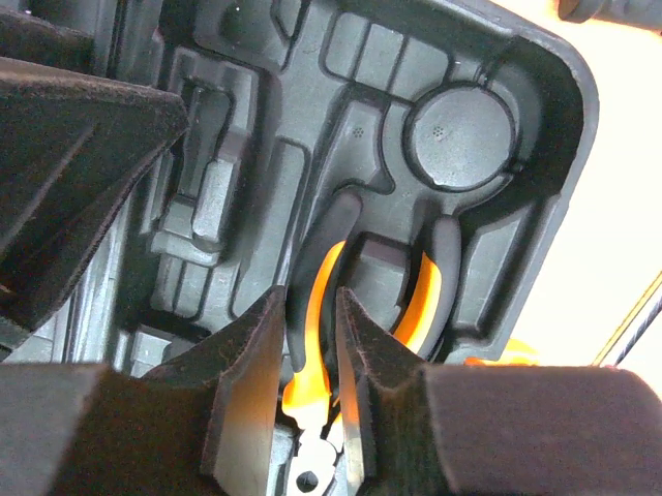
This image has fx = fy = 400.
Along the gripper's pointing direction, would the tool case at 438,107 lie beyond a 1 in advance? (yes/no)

yes

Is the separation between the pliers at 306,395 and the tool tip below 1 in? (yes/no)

no

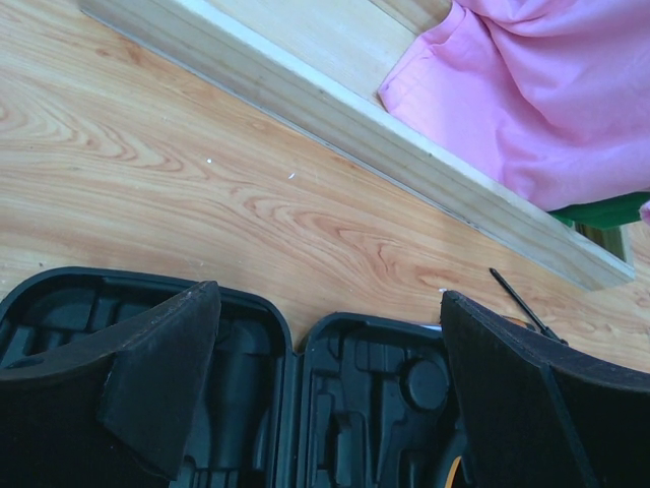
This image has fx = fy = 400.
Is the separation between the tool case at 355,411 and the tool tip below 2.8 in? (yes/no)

no

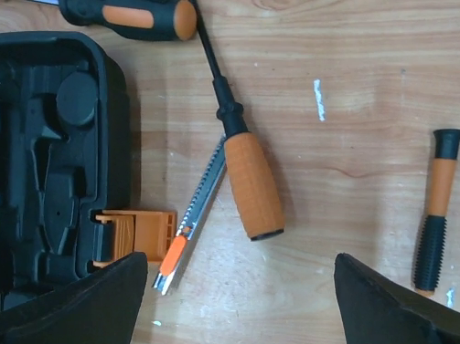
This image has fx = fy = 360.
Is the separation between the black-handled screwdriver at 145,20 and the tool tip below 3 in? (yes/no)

no

